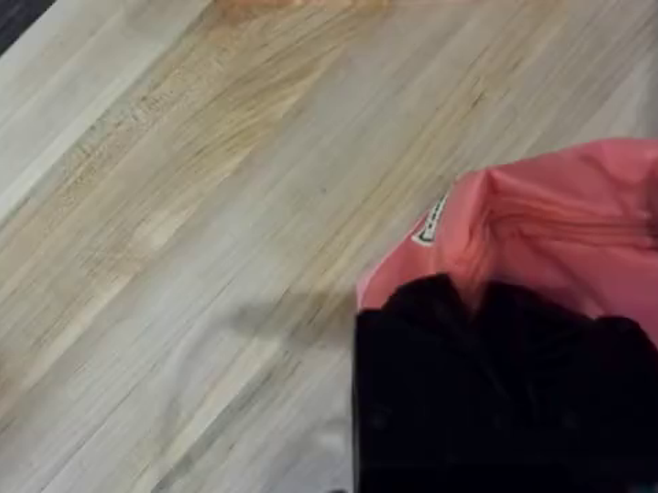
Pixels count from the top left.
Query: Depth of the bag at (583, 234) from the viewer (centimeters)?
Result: 19.6 centimeters
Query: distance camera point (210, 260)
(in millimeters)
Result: 288 millimeters
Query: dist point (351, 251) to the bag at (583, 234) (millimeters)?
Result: 121 millimeters
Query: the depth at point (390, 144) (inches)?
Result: 11.3 inches
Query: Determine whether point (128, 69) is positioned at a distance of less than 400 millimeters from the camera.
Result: Yes
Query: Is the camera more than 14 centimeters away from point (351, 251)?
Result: Yes
